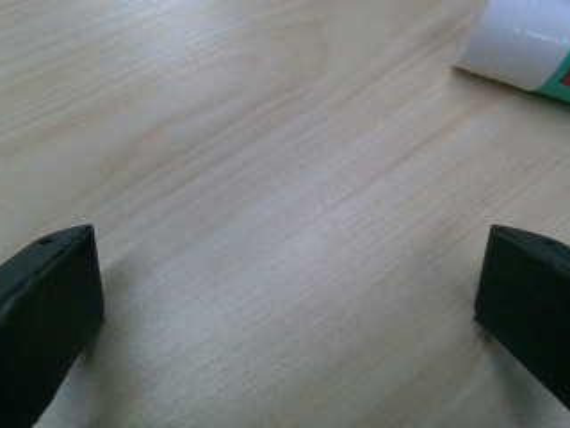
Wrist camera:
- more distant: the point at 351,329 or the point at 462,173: The point at 462,173.
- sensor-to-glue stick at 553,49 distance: 4.7 inches.
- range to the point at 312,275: 4.2 inches.
